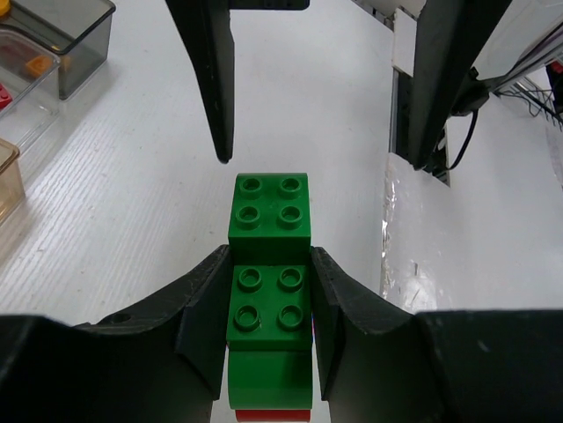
Input: For this image, determine the depth of point <454, 240>.
Output: 519mm
Input: Say the depth of point <259, 106>.
Output: 432mm
Input: Which sits in front relative to the camera, point <205, 22> or point <151, 125>?
Output: point <205, 22>
Input: How do point <57, 269> and point <206, 20> compare, which is closer to the camera?
Output: point <206, 20>
Input: From where this photo was taken, how far away is point <331, 333>?
Output: 78mm
